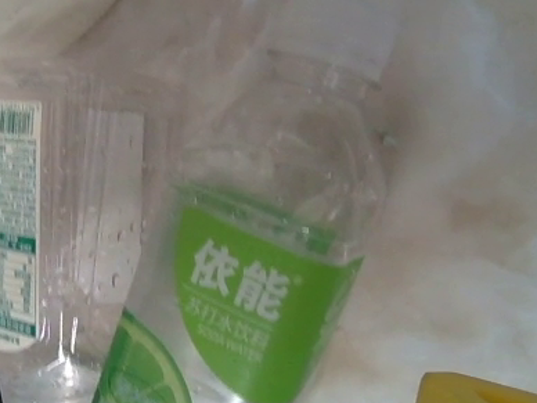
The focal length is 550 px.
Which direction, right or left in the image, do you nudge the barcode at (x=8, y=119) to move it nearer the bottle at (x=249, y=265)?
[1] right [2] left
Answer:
[1] right
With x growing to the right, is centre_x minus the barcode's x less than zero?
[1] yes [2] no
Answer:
[2] no
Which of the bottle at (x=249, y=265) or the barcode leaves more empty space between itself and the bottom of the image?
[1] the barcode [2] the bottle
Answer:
[1] the barcode
